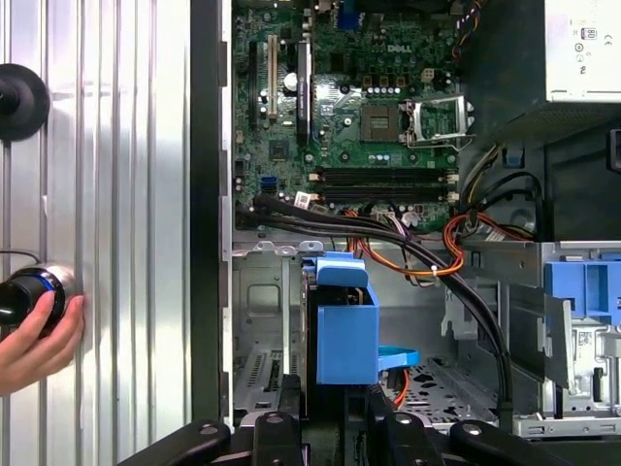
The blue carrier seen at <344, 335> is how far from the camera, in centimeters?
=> approximately 12.2 centimeters
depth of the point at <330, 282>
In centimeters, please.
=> approximately 12.5 centimeters
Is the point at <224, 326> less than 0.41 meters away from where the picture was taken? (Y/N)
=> Y
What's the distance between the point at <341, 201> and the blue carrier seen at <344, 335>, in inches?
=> approximately 11.8 inches
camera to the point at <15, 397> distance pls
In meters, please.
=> approximately 0.420 meters
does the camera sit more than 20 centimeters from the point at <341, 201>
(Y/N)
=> Y
